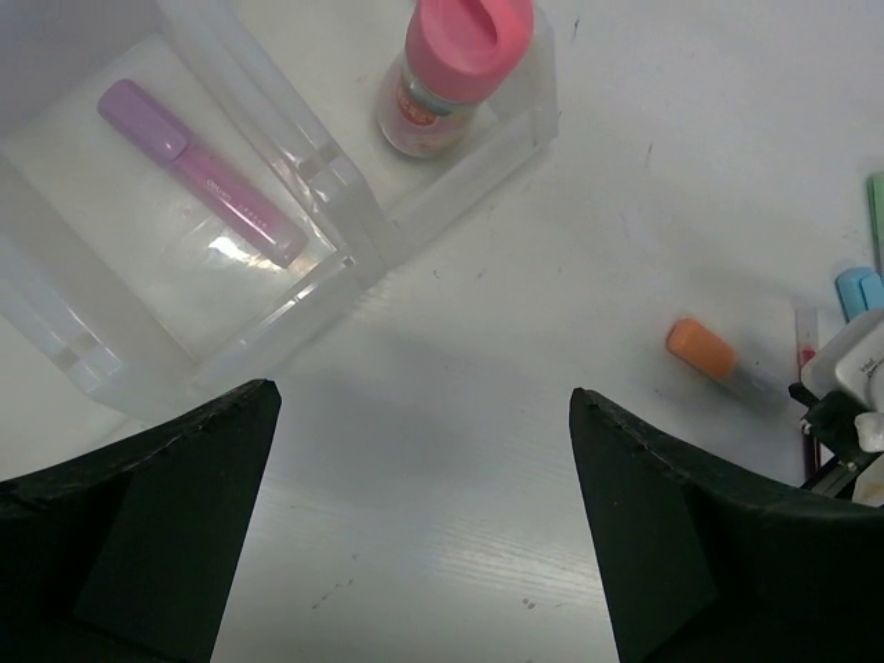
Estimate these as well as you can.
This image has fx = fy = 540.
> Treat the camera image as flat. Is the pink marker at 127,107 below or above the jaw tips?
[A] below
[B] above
[B] above
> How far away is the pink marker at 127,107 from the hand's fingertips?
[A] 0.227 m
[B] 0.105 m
[A] 0.227 m
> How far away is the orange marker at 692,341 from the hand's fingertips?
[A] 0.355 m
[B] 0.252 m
[B] 0.252 m
